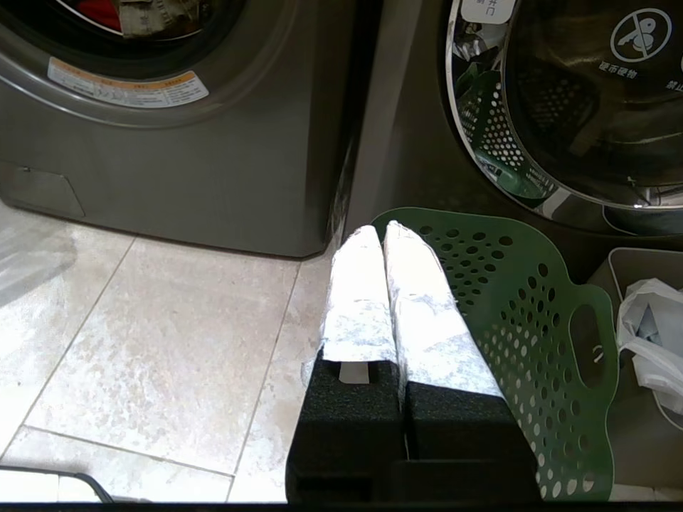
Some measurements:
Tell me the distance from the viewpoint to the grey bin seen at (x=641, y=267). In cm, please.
The grey bin seen at (x=641, y=267) sits about 68.8 centimeters away.
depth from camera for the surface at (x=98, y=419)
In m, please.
Roughly 0.723 meters.
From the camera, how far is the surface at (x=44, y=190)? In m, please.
Close to 0.863 meters.
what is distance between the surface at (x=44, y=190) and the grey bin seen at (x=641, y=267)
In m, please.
~1.034 meters
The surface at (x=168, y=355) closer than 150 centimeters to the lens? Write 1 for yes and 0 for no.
1
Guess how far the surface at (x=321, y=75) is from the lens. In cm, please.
61.5 centimeters or so.
